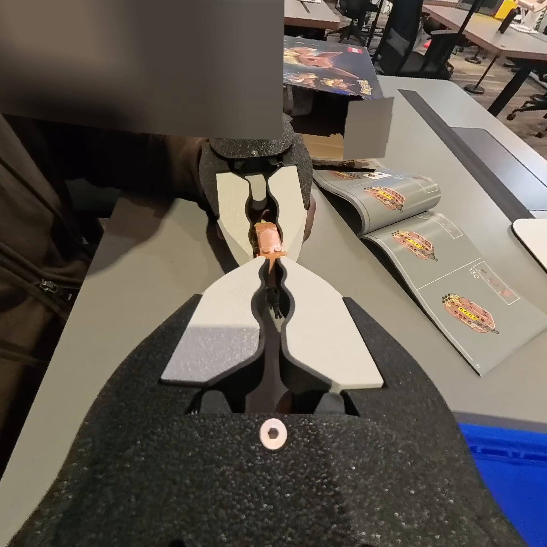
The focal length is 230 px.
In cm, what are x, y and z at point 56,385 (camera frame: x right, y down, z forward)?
(-17.8, 9.2, 18.9)

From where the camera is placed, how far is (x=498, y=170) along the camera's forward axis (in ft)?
1.375

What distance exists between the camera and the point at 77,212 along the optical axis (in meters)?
0.399

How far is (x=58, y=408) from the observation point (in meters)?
0.181

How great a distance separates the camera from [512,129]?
243.4 centimetres

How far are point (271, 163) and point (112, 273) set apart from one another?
0.203 m

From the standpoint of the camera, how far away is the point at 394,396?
0.062 meters

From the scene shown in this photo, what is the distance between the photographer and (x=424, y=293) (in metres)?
0.257

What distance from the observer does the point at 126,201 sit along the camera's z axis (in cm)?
30.4

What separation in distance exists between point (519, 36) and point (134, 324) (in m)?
3.113

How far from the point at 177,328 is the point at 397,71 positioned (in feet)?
8.196

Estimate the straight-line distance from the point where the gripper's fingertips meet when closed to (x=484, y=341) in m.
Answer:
0.250

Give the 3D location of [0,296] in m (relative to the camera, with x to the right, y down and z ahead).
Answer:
(-0.209, 0.017, 0.176)

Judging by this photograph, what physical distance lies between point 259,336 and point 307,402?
26mm

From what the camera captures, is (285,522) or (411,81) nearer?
(285,522)

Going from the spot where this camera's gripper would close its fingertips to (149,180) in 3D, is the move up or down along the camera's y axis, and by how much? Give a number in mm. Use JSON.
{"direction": "up", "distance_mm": 110}

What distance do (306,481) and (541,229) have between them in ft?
1.621

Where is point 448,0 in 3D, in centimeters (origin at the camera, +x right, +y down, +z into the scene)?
(163.8, -254.6, 214.4)

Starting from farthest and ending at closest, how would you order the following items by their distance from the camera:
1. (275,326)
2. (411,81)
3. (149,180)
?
(411,81) > (149,180) > (275,326)

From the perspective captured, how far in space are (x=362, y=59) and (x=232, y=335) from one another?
61.9 centimetres

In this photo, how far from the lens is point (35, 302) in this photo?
20.3 centimetres

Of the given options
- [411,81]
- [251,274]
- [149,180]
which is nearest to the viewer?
[251,274]

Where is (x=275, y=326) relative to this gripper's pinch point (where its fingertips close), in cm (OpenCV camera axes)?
(0.3, 6.1, 8.7)

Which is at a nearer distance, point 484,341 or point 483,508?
point 483,508

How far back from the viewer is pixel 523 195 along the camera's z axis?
1.257ft

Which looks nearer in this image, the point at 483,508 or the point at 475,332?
the point at 483,508

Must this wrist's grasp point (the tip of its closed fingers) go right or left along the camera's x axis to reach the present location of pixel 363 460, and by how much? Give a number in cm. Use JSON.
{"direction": "right", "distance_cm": 1.9}
